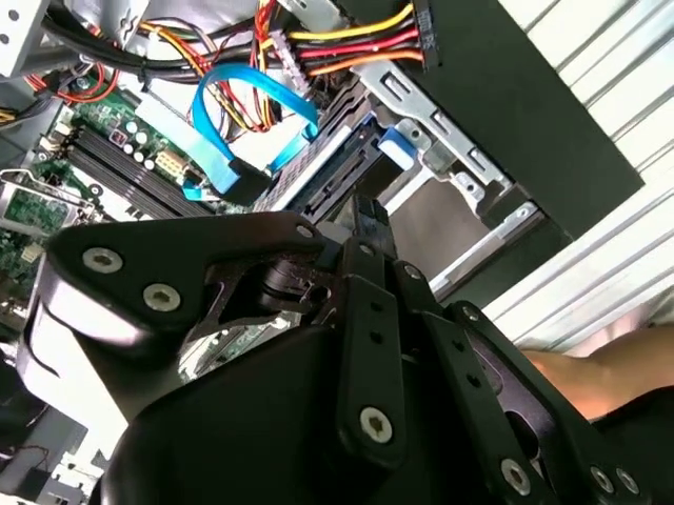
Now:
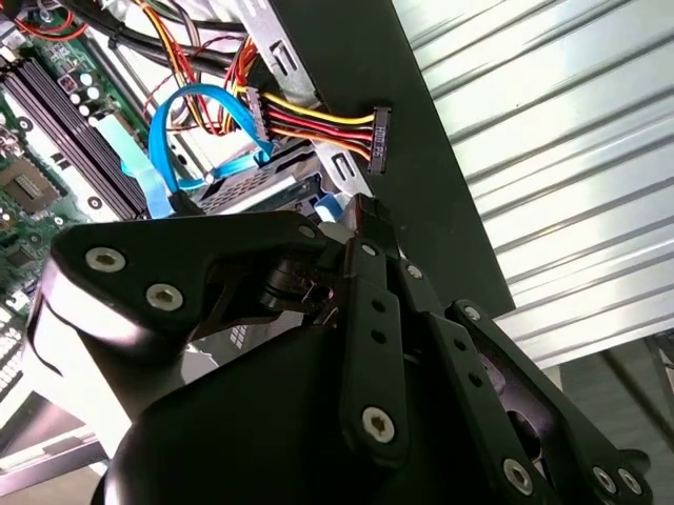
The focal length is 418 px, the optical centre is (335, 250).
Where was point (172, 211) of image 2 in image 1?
[235, 177]
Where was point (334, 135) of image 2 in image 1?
[375, 49]
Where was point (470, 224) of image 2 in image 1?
[560, 99]
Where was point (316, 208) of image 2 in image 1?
[381, 147]
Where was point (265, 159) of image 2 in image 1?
[314, 132]
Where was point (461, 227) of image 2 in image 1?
[550, 106]
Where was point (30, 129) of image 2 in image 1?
[101, 193]
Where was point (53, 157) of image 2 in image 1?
[127, 211]
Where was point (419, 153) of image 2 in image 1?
[474, 35]
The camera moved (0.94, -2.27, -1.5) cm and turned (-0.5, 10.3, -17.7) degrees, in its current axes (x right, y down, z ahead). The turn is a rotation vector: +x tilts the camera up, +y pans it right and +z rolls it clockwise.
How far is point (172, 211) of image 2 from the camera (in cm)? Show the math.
Match in image 1: (235, 177)
Lens distortion: small
Without the rotation = (235, 177) rotated by (0.5, -10.3, 17.7) degrees = (182, 129)
Shift in y = 129 − 211 = -82 px
Pixels from centre = 129 − 250 = -121 px
Depth = (focal length × move down − pixels from centre × move ahead) ÷ shift = (418 × (-2.27) − (-121) × (-1.5)) ÷ (-82) = (-948.86 − 181.5) ÷ (-82) = -1130.36 ÷ (-82) = 13.8 cm
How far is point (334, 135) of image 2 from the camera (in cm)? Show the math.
Match in image 1: (375, 49)
Lens distortion: small
Without the rotation = (375, 49) rotated by (0.5, -10.3, 17.7) degrees = (360, 57)
Shift in y = 57 − 135 = -78 px
Pixels from centre = 57 − 250 = -193 px
Depth = (focal length × move down − pixels from centre × move ahead) ÷ shift = (418 × (-2.27) − (-193) × (-1.5)) ÷ (-78) = (-948.86 − 289.5) ÷ (-78) = -1238.36 ÷ (-78) = 15.9 cm
